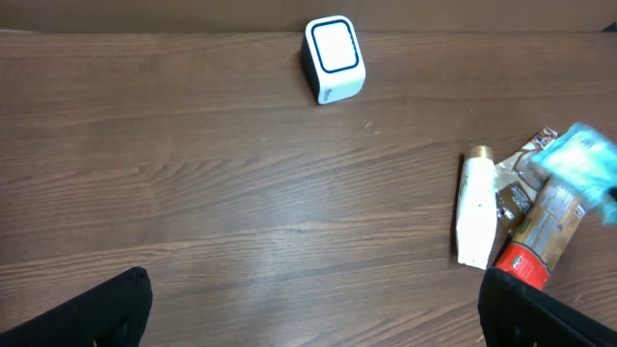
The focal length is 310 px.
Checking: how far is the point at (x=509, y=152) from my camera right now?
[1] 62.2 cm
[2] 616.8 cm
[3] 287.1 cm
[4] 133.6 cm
1
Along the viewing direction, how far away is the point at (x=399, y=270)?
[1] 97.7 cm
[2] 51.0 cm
2
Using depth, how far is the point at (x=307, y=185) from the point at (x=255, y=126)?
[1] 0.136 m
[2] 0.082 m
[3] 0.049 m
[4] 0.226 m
1
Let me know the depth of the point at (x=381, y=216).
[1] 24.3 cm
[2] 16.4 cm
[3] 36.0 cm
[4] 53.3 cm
4
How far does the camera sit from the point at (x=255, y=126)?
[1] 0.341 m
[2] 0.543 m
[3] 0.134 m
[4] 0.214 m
2
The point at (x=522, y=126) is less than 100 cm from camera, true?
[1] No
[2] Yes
2
